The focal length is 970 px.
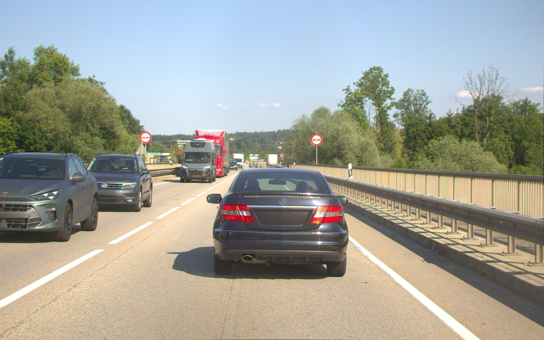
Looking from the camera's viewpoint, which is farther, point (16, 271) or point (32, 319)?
point (16, 271)

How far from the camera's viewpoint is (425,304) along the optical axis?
10631mm

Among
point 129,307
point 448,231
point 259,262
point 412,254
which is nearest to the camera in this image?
point 129,307

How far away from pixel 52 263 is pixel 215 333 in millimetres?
6242

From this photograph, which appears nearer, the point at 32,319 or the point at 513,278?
the point at 32,319

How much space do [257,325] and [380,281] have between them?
155 inches

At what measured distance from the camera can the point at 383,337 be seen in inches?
343

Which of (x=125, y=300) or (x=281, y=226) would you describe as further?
(x=281, y=226)

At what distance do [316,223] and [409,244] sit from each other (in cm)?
784

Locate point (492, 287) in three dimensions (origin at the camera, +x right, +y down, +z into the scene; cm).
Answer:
(278, 151, 1215)

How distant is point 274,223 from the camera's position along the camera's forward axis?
440 inches

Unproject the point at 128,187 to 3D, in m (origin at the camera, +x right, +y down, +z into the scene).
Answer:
(-3.93, 0.57, 26.96)

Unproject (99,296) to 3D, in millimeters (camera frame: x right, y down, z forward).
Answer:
(-1916, 1451, 10891)

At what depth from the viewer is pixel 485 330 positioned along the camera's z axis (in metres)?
8.98

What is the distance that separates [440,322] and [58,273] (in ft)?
18.7

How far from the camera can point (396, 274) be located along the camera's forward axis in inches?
527

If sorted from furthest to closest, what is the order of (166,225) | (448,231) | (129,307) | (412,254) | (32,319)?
(166,225)
(448,231)
(412,254)
(129,307)
(32,319)

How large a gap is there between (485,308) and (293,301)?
2.08 metres

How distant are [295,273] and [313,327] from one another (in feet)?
7.14

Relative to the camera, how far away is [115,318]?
30.3 feet

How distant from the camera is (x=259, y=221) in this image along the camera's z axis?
1120 cm

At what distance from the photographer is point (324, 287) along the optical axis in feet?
38.9

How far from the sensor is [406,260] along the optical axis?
15.4m
